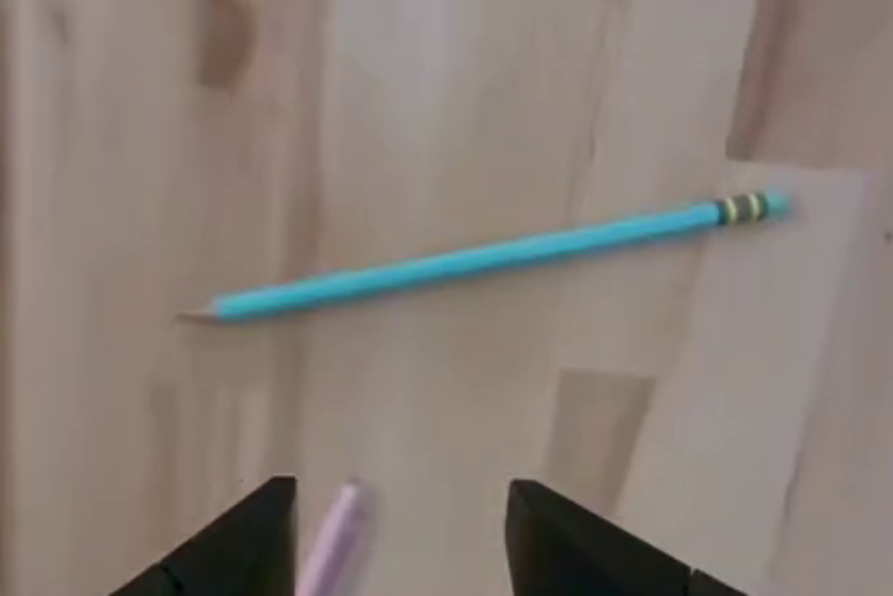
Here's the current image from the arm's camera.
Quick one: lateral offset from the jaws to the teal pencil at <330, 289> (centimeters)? 1.7 cm to the left
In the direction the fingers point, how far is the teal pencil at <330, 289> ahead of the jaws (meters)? roughly 0.122 m
